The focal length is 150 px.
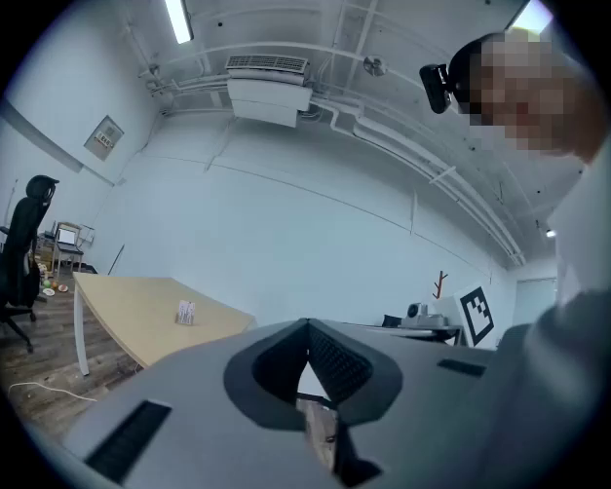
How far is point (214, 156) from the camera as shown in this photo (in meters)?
1.318

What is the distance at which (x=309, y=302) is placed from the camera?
1.194 metres

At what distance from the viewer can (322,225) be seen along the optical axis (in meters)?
1.311

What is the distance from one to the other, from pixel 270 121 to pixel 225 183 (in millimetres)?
825

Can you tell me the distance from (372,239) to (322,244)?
50.7 centimetres

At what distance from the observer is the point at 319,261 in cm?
125.7

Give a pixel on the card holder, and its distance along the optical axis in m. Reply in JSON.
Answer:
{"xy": [185, 311], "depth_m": 0.581}

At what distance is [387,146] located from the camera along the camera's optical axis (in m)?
1.131

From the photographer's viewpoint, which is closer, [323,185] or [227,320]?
[227,320]

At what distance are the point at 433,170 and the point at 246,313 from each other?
2.245 meters

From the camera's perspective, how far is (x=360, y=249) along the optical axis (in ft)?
4.310

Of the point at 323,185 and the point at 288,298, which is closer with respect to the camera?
the point at 288,298

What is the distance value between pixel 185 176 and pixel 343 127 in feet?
5.598

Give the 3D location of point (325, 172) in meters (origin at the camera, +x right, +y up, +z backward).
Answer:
(0.210, 0.734, -1.413)

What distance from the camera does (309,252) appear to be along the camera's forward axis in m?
1.261

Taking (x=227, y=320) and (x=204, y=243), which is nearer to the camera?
(x=227, y=320)

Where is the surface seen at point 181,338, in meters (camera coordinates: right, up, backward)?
(-0.528, -0.402, -0.450)

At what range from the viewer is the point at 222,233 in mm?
1209
